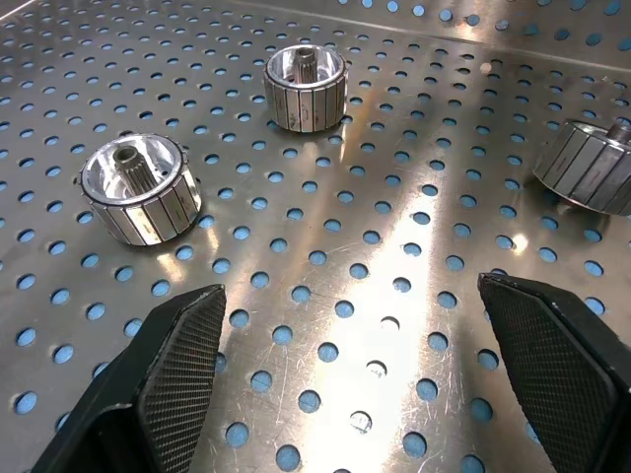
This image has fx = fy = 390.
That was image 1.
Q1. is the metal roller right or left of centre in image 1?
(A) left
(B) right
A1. A

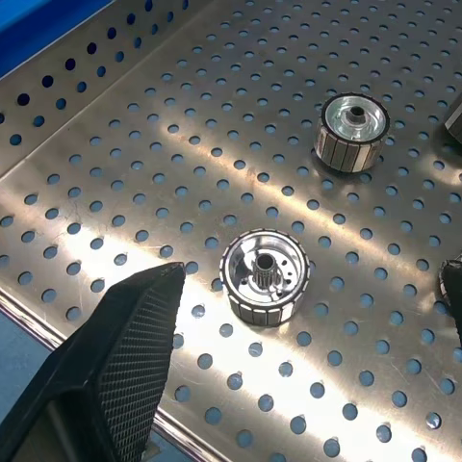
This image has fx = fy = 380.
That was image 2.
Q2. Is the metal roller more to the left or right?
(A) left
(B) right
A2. B

